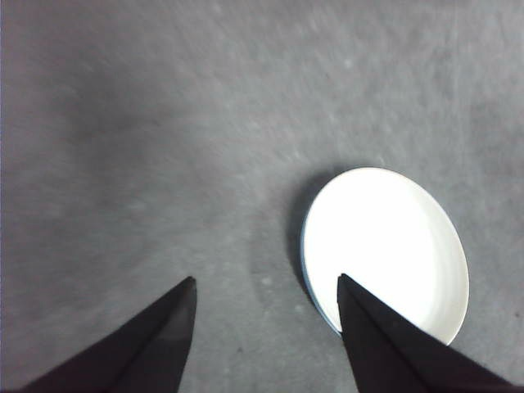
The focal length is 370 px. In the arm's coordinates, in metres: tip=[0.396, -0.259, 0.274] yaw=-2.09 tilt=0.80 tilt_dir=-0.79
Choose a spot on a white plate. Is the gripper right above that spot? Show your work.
White plate: at (375, 228)
Spot straight below the gripper: (199, 333)
Error right in the image ≈ 0.193 m
Error up in the image ≈ 0.114 m
Image right, in the arm's axes = (cos(yaw), sin(yaw)) = (cos(-2.09), sin(-2.09)) = (-0.496, -0.868)
Image up, in the arm's axes = (-sin(yaw), cos(yaw)) = (0.868, -0.496)
Move = error right × image right + error up × image up = 0.193 × (-0.496, -0.868) + 0.114 × (0.868, -0.496) = (0.003, -0.224) m
Goal = tip + move = (0.396, -0.259) + (0.003, -0.224) = (0.399, -0.483) m
Distance to move = √(0.003² + (-0.224)²) = 0.224 m
Lined up (within 0.02 m)? 0.224 ≥ 0.02, so no
